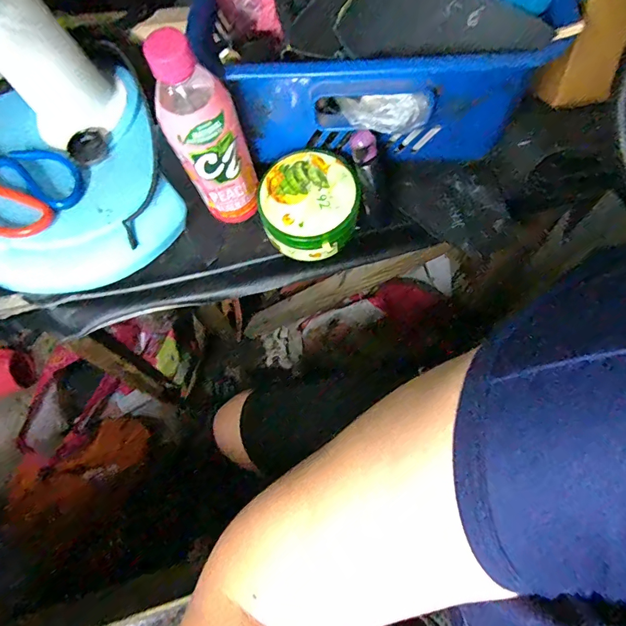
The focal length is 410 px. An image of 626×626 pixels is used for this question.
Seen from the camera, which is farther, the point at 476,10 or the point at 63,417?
the point at 63,417

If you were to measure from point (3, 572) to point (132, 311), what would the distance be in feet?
2.165

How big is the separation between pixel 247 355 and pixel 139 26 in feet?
2.516

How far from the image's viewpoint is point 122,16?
45.2cm

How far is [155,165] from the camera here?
16.65 inches

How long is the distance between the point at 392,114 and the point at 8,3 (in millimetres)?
325

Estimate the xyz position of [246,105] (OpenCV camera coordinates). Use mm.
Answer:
(-62, -193, 385)

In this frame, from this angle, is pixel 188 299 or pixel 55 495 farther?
pixel 55 495

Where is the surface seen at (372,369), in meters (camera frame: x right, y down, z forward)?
(0.153, 0.145, 1.061)

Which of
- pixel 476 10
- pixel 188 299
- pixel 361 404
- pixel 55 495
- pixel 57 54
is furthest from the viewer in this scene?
pixel 361 404

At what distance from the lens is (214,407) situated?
107.0 centimetres

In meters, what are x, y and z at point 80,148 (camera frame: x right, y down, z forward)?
(-0.247, -0.174, 0.439)

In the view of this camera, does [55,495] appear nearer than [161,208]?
No

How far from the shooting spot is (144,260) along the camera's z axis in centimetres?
43.3

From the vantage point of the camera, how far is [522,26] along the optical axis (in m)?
0.326

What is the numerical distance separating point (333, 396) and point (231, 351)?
0.290 meters

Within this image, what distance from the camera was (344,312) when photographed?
1.025 meters

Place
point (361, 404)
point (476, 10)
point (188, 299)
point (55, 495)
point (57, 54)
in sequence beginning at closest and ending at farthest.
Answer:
point (476, 10) → point (57, 54) → point (188, 299) → point (55, 495) → point (361, 404)

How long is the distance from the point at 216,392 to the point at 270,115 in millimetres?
812

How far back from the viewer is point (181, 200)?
1.454 feet

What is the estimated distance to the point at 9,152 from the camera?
43.3cm

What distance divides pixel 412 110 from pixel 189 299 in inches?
12.16

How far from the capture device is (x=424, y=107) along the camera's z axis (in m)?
0.360
